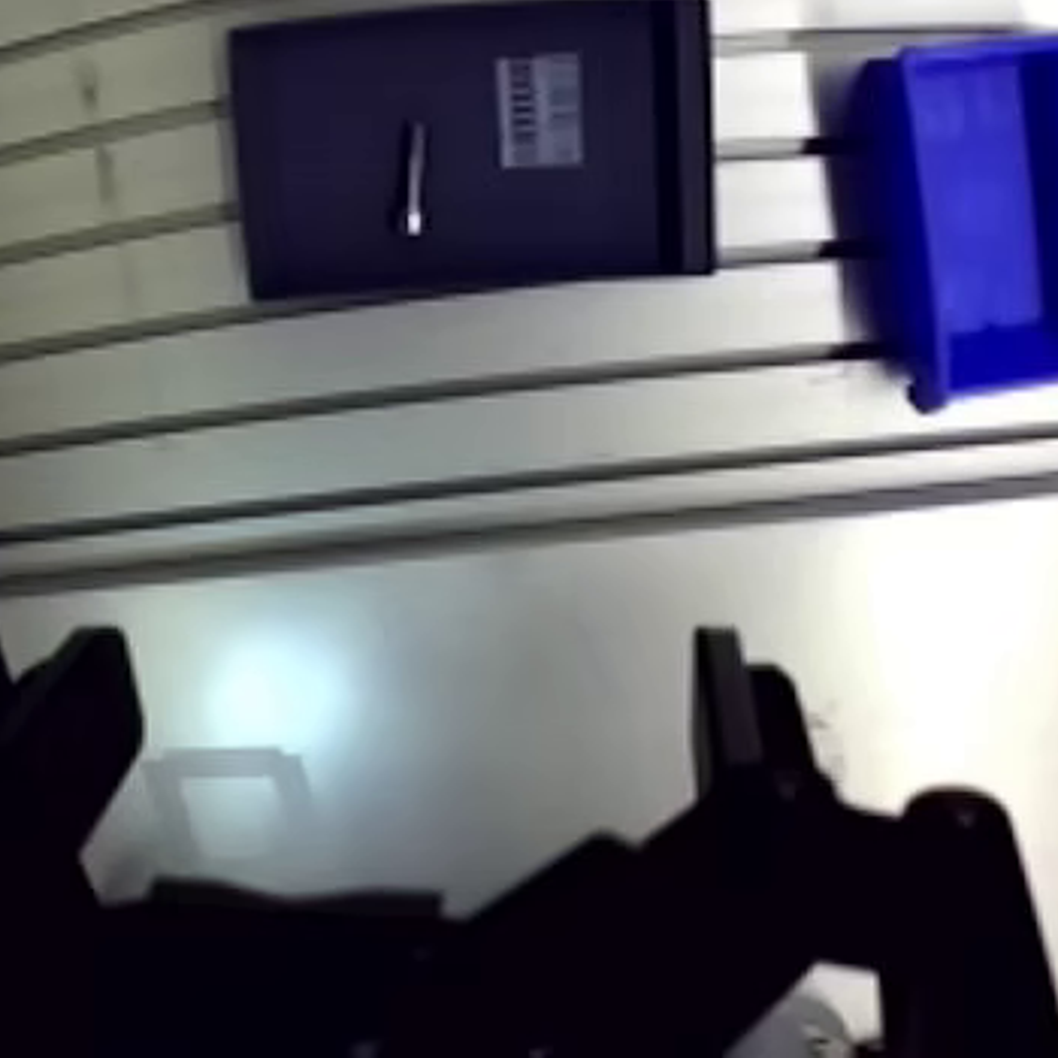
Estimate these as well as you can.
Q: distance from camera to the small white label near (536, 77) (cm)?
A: about 48.6 centimeters
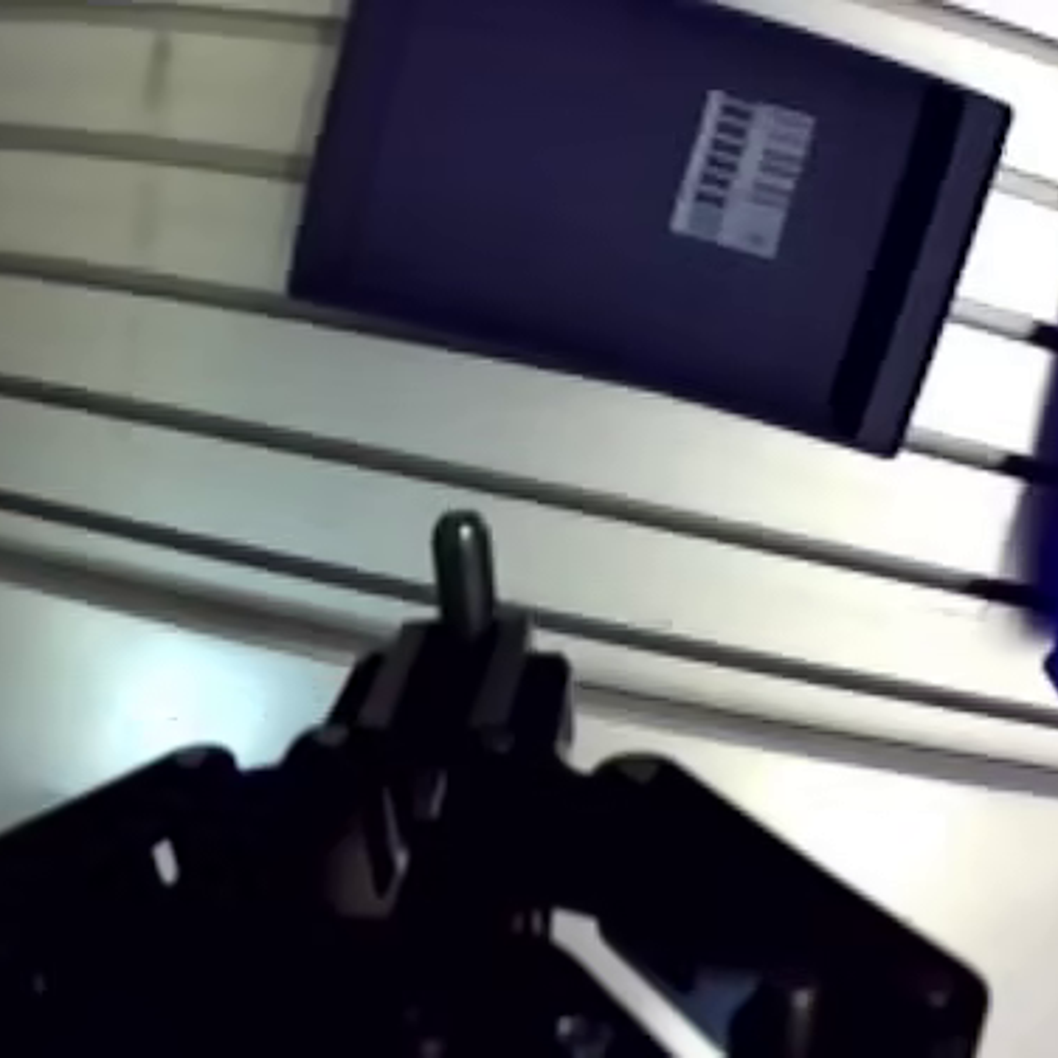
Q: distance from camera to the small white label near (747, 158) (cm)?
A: about 33.7 centimeters
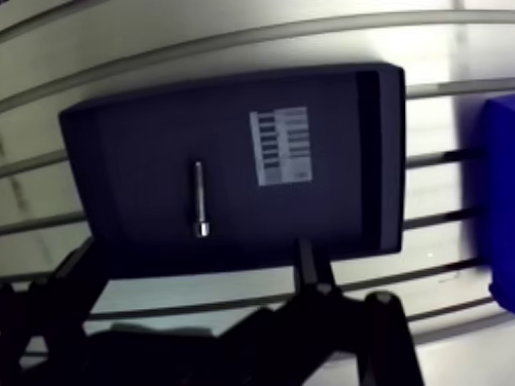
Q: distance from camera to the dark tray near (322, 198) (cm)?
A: about 26.7 centimeters
